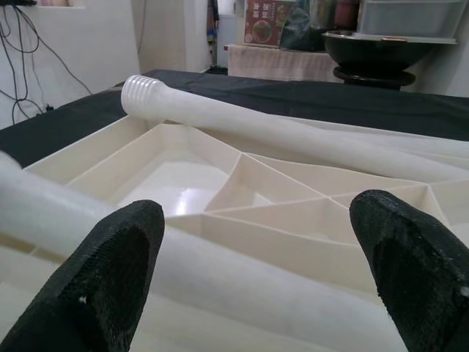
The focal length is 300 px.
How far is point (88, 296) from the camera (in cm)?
5.9
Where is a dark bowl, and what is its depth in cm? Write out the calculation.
Pixel: (359, 55)
Edges: (325, 47), (418, 61)
Size in the image = sqrt((418 - 325)^2 + (61 - 47)^2) = 94 px
Real size: about 26.3 cm
Distance from the camera = focal length * real size / size in the image = 300 * 26.3 / 94 = 83.9 cm
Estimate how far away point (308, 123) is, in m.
0.34
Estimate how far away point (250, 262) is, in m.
0.15
